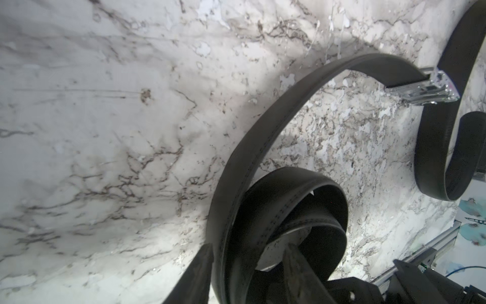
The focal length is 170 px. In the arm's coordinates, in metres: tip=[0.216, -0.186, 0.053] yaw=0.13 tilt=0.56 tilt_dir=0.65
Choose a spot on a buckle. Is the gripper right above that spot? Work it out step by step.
Buckle: at (432, 91)
Where the gripper would land: (245, 251)
Error right in the picture ≈ 0.233 m
Error up in the picture ≈ 0.095 m
Picture right, in the arm's axes = (cos(yaw), sin(yaw)) = (cos(0.13), sin(0.13)) = (0.992, 0.130)
Picture up, in the arm's axes = (-sin(yaw), cos(yaw)) = (-0.130, 0.992)
Move = error right × picture right + error up × picture up = 0.233 × (0.992, 0.130) + 0.095 × (-0.130, 0.992) = (0.219, 0.125) m
Target = tip + move = (0.216, -0.186) + (0.219, 0.125) = (0.435, -0.061) m
Distance to move = √(0.219² + 0.125²) = 0.252 m
Lined up (within 0.02 m)? 0.252 ≥ 0.02, so no
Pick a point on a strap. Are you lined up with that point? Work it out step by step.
Strap: at (432, 185)
Where the gripper would land: (245, 251)
Error right in the picture ≈ 0.351 m
Error up in the picture ≈ -0.033 m (as if seen from straight overhead; perspective puts the point's pixel above the landing spot)
Picture right, in the arm's axes = (cos(yaw), sin(yaw)) = (cos(0.13), sin(0.13)) = (0.992, 0.130)
Picture up, in the arm's axes = (-sin(yaw), cos(yaw)) = (-0.130, 0.992)
Move = error right × picture right + error up × picture up = 0.351 × (0.992, 0.130) + (-0.033) × (-0.130, 0.992) = (0.352, 0.013) m
Target = tip + move = (0.216, -0.186) + (0.352, 0.013) = (0.568, -0.173) m
Distance to move = √(0.352² + 0.013²) = 0.352 m
Lined up (within 0.02 m)? 0.352 ≥ 0.02, so no
